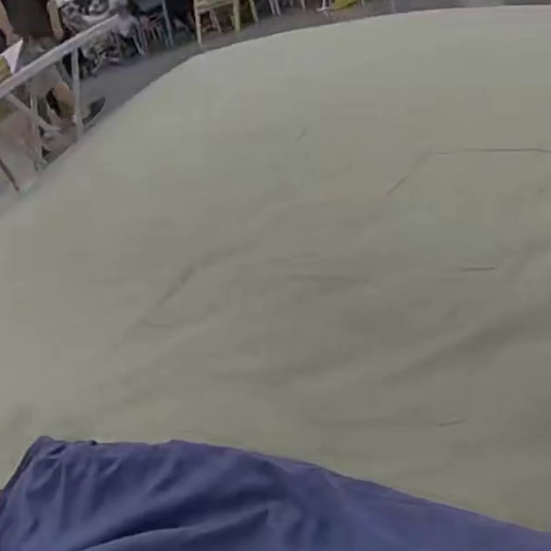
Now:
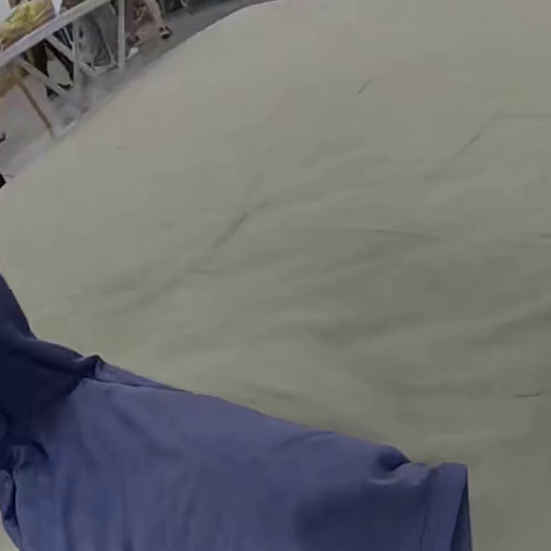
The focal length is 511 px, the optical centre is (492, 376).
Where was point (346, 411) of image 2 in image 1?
[281, 449]
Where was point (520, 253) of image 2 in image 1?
[441, 288]
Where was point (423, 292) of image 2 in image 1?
[350, 332]
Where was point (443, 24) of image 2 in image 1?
[380, 65]
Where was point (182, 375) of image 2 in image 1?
[135, 424]
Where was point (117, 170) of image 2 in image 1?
[73, 227]
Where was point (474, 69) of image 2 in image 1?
[406, 109]
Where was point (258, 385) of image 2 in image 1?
[202, 430]
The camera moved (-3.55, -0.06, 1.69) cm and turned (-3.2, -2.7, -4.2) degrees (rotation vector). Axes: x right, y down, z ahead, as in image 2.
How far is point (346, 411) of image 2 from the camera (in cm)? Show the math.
Match in image 1: (281, 449)
Lens distortion: too large to triangulate
Depth: about 30.1 cm
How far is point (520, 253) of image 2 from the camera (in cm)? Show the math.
Match in image 1: (441, 288)
Lens distortion: small
With the camera's turn undone = (441, 288) rotated by (3.2, 2.7, 4.2) degrees = (472, 256)
Disparity in x = 472 - 520 = -48 px
Pixels from centre = 472 - 492 = -20 px
Depth = (focal length * move right - pixels from centre * move ahead) / disparity = (511 * (-3.55) - (-20) * 1.69) / (-48) = (-1814.05 - (-33.8)) / (-48) = -1780.25 / (-48) = 37.1 cm
